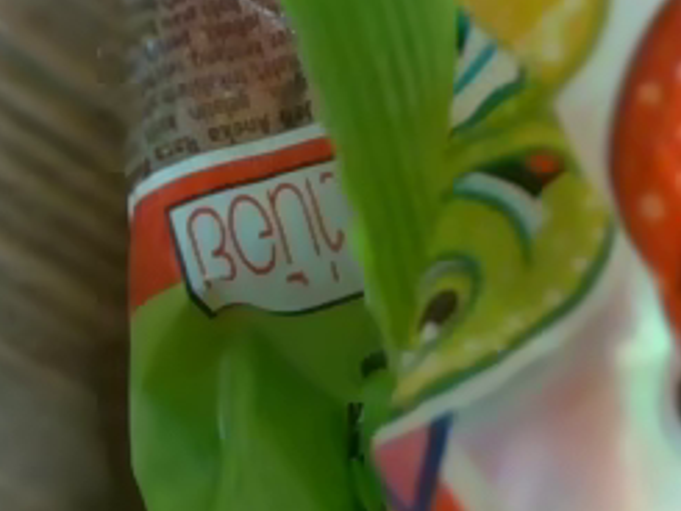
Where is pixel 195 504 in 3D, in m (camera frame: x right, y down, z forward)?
(-0.012, 0.021, 0.077)

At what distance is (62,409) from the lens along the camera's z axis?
4.05 inches

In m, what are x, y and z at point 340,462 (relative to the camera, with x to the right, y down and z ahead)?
(0.000, 0.017, 0.072)

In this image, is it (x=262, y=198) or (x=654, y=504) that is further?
(x=262, y=198)

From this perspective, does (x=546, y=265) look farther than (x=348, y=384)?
No

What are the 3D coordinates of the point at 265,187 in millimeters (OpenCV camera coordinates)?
(-6, -6, 76)

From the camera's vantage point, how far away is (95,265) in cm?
10.2

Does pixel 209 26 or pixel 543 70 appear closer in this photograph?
pixel 543 70

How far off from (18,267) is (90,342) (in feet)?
0.038

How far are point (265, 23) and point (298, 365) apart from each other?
1.13 inches

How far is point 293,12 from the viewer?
0.072 metres

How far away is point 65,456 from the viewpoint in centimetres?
10.4

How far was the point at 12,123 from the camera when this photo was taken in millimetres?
98

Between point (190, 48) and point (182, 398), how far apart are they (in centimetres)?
3.1

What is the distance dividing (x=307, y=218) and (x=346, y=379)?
0.045ft

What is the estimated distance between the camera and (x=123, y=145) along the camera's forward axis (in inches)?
3.99

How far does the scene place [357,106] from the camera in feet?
0.225

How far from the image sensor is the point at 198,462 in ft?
0.253

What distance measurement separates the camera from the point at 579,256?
0.168ft

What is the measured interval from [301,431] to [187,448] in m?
0.012

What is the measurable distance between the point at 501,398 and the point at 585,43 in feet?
0.069
